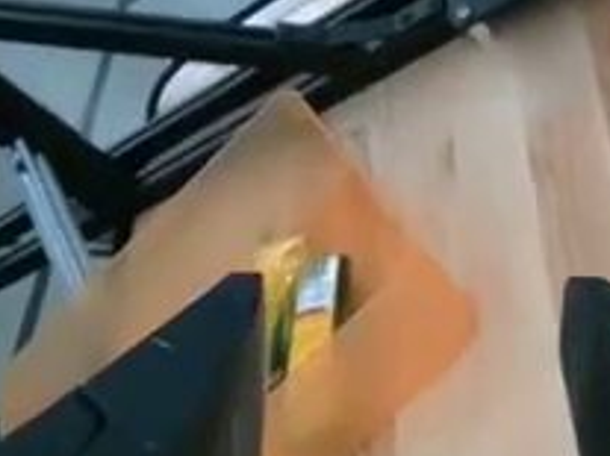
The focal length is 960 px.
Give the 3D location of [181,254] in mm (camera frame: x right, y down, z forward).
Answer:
(-75, 15, 591)

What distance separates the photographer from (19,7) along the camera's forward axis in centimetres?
59.5

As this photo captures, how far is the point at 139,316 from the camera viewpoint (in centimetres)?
59.8

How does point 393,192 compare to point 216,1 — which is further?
point 216,1

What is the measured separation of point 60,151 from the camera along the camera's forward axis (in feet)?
2.223

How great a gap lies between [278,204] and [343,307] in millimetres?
104

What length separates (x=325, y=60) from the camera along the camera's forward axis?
605mm

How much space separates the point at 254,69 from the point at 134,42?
0.098m

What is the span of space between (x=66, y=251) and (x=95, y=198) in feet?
0.184

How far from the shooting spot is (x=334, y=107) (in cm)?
64.0

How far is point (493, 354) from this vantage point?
0.445 meters

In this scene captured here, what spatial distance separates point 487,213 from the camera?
1.628ft

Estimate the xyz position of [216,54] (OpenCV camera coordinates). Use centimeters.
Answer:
(-5.7, -11.2, 60.8)

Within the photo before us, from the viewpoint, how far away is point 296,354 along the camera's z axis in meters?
0.499

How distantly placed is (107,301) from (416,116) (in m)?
0.219

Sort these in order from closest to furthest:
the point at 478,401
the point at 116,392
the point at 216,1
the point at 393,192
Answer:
the point at 116,392
the point at 478,401
the point at 393,192
the point at 216,1

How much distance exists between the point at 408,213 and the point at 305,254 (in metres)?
0.063

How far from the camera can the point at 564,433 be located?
15.76 inches

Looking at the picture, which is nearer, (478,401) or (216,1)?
(478,401)

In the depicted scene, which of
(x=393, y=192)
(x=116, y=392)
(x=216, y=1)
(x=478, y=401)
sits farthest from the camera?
(x=216, y=1)

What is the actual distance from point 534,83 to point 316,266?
15.7cm

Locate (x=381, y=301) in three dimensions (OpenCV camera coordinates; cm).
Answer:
(3.4, 3.2, 42.4)
